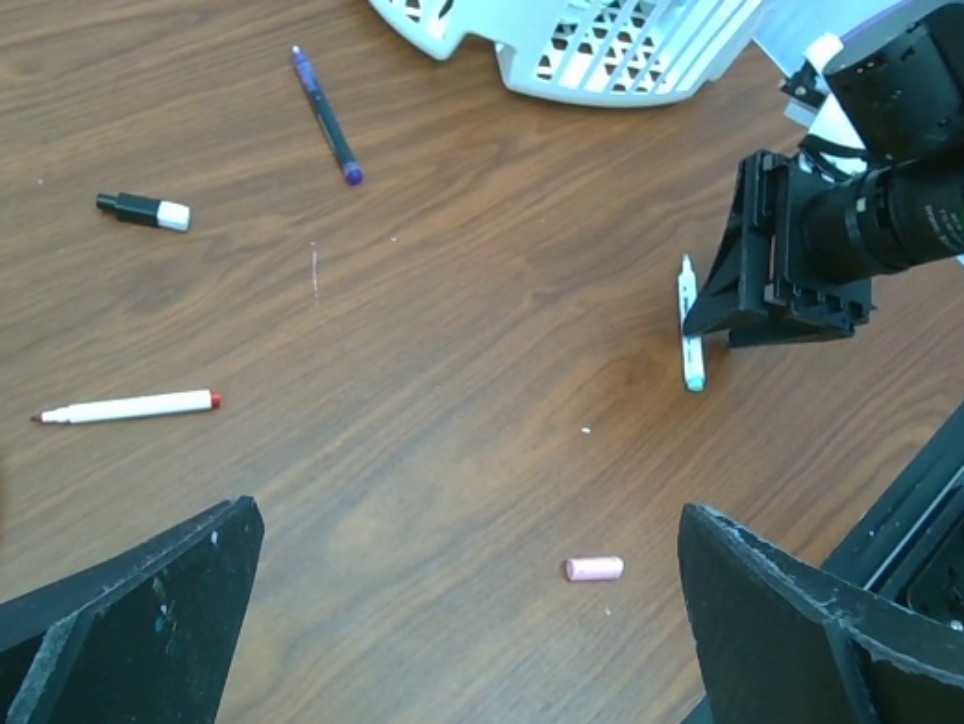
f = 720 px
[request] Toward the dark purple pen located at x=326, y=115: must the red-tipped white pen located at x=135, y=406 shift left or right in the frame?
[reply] right
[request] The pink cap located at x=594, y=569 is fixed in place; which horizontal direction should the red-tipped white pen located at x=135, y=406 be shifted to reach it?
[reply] right
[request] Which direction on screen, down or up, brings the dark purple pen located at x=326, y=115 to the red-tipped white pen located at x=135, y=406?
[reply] down
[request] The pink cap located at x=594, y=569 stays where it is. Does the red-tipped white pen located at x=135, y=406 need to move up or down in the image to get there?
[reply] down
